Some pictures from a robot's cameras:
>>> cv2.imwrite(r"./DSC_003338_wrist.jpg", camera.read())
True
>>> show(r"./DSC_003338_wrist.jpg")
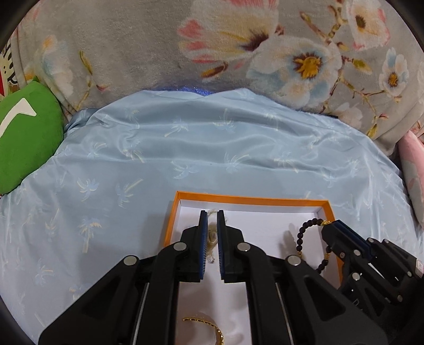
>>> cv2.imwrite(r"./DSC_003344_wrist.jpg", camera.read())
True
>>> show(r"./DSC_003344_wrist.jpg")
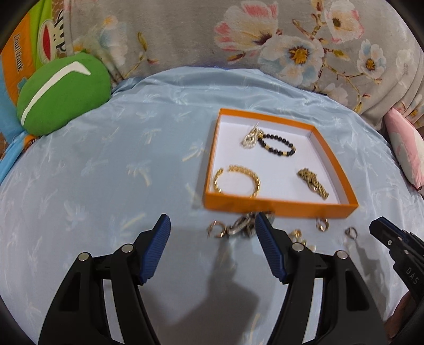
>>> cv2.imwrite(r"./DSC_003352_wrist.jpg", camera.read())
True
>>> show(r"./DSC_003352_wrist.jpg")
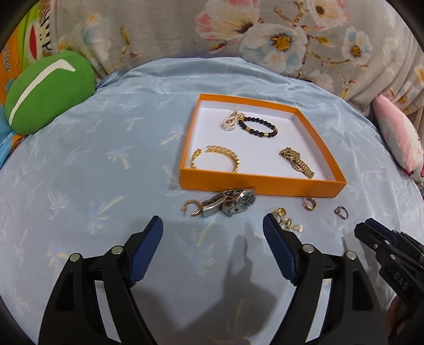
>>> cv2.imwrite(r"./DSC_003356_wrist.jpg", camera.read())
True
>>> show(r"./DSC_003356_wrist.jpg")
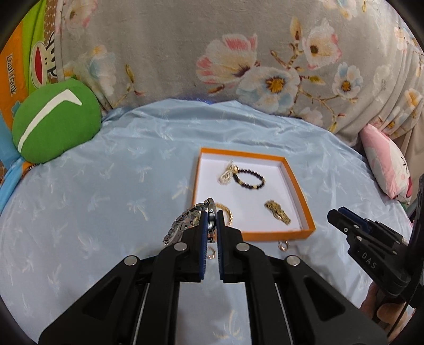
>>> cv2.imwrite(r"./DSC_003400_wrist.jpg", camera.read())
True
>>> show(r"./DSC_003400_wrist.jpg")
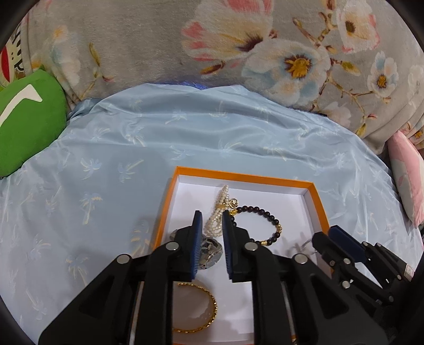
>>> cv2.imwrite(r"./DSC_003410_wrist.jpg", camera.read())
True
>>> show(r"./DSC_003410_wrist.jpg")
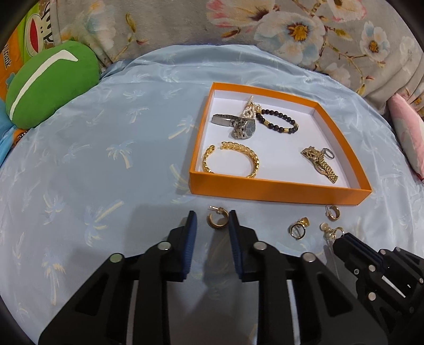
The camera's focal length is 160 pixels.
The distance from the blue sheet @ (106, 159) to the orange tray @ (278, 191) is 191 millimeters.
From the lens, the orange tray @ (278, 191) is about 130 millimeters away.
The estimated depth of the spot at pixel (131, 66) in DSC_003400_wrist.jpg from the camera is 284 millimeters.
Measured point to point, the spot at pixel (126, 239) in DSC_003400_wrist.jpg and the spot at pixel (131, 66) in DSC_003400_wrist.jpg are 356 millimeters apart.
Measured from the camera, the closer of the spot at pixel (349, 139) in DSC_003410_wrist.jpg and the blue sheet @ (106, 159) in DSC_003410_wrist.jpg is the blue sheet @ (106, 159) in DSC_003410_wrist.jpg.
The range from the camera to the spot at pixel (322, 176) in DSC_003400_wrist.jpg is 269 millimeters.
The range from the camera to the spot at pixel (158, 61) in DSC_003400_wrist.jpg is 288 millimeters.
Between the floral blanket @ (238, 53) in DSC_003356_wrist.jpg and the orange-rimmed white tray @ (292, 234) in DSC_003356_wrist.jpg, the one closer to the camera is the orange-rimmed white tray.
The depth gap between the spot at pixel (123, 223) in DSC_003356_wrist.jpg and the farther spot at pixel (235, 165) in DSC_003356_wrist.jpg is 136 millimeters.
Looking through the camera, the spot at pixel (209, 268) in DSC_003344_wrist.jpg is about 130 millimeters away.
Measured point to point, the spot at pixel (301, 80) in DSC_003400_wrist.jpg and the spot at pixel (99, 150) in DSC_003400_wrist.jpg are 469 millimeters apart.
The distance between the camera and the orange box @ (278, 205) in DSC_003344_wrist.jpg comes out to 159 millimeters.
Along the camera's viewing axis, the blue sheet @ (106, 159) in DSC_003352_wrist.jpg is 193 millimeters out.
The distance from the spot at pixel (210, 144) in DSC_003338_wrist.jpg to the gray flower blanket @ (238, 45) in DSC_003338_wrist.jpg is 198 millimeters.
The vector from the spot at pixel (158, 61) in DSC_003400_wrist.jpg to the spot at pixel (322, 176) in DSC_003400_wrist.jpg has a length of 426 millimeters.
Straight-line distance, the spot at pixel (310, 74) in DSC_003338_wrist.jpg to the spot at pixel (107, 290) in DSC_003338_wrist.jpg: 417 millimeters.
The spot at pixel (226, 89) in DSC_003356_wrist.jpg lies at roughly 483 millimeters from the camera.
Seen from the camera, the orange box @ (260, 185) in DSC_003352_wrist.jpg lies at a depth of 164 millimeters.
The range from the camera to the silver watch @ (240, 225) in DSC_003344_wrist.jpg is 154 millimeters.
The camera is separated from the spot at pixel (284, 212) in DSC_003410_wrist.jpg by 138 millimeters.
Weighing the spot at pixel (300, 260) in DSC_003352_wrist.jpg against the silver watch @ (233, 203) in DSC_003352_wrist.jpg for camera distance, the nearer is the spot at pixel (300, 260) in DSC_003352_wrist.jpg.
